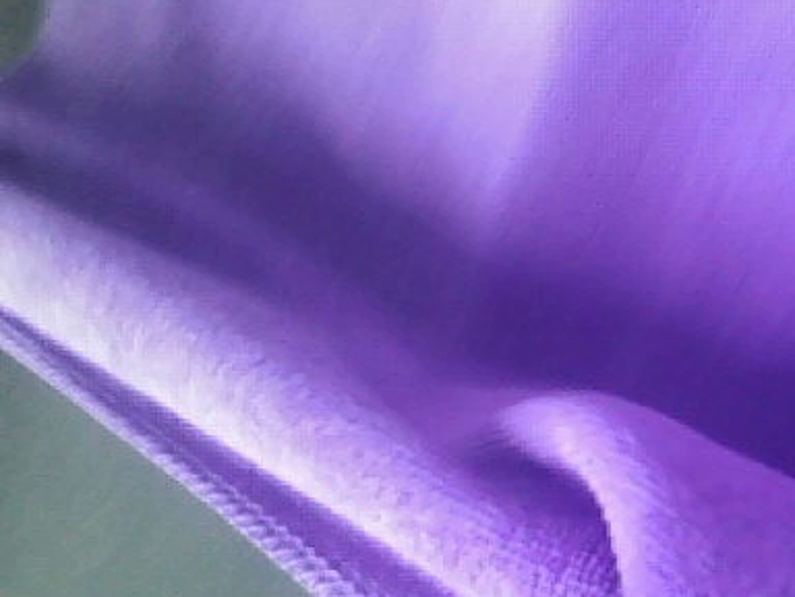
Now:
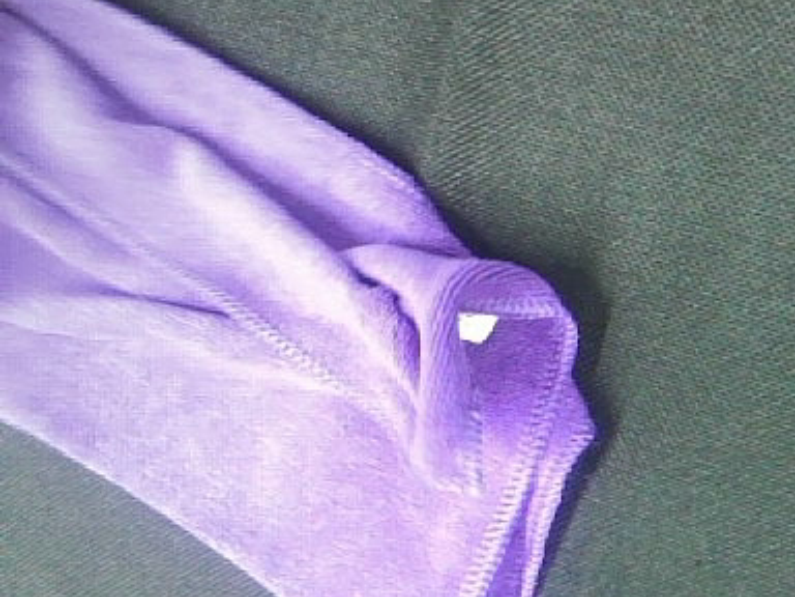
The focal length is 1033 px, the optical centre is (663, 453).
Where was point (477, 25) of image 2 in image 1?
out of view
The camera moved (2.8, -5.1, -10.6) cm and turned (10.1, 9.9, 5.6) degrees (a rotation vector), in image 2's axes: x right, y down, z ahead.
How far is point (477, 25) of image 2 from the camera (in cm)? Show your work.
Same point in image 1: out of view, so can't triangulate
Estimated depth ≈ 28.0 cm
